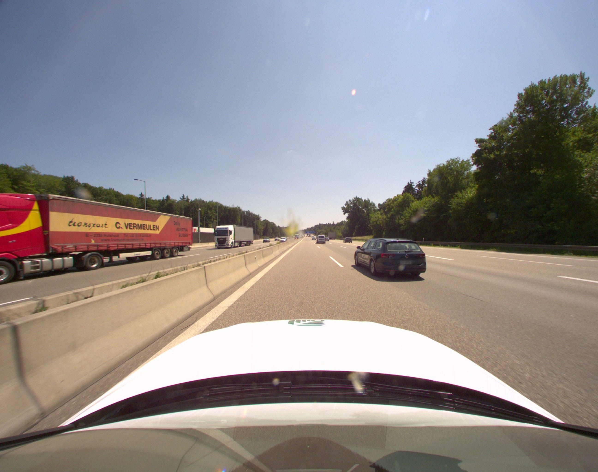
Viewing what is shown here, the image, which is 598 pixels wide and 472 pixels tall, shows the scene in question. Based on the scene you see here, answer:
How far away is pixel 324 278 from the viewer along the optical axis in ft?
26.1

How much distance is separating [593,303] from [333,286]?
5.69 meters

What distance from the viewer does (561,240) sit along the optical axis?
21394 mm

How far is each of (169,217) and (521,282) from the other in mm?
23662

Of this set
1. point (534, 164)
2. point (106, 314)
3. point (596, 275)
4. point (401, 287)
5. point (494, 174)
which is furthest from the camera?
point (494, 174)

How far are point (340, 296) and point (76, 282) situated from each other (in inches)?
421

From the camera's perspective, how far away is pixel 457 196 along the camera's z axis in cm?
3467

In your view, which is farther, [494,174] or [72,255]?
[494,174]

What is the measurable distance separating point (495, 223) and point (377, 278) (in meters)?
31.0

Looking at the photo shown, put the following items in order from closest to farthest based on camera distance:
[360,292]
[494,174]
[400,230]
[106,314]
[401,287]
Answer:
[106,314] < [360,292] < [401,287] < [494,174] < [400,230]

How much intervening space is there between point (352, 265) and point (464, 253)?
496 inches

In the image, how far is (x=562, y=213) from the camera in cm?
2224

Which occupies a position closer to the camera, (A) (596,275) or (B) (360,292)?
(B) (360,292)

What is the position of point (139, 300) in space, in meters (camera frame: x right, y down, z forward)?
(-2.40, 0.96, 3.28)

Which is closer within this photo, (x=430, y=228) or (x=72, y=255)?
(x=72, y=255)

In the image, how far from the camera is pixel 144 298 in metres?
3.37

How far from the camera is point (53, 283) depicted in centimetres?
914

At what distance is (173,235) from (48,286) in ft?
43.0

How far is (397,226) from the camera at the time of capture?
58.6 metres

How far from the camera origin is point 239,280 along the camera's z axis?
744 cm

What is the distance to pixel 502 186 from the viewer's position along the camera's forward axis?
92.8ft

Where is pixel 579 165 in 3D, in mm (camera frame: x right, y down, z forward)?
(29060, -7221, 23490)

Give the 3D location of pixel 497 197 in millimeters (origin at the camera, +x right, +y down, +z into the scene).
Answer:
(24604, -4593, 28318)
